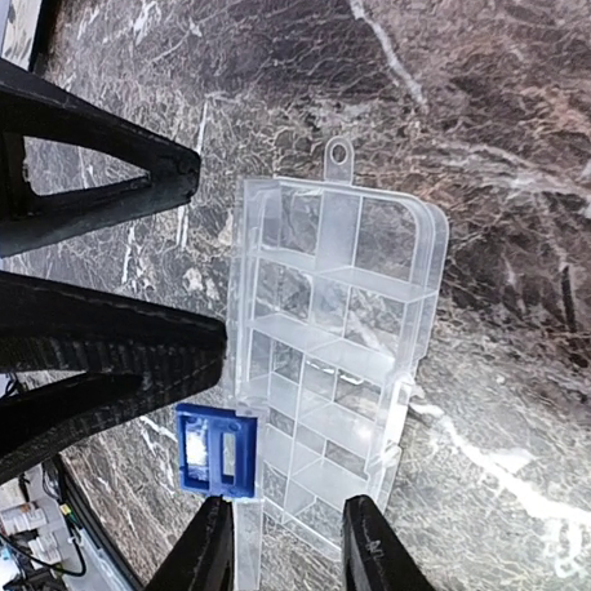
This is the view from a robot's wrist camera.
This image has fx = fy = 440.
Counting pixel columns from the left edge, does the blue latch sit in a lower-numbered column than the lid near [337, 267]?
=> yes
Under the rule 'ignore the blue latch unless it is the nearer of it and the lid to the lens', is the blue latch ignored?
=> no
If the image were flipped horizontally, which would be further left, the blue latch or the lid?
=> the lid
